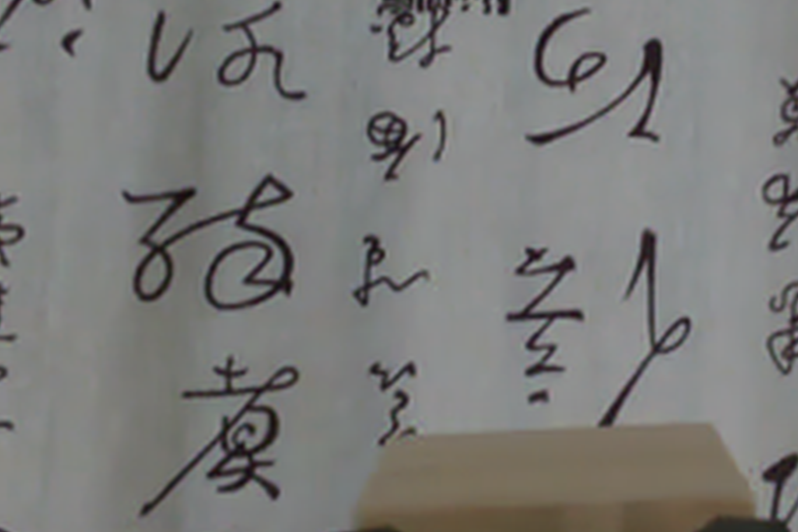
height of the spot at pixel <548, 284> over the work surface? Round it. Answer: Its height is 0.00 m.
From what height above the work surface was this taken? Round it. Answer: The camera is at 0.38 m.
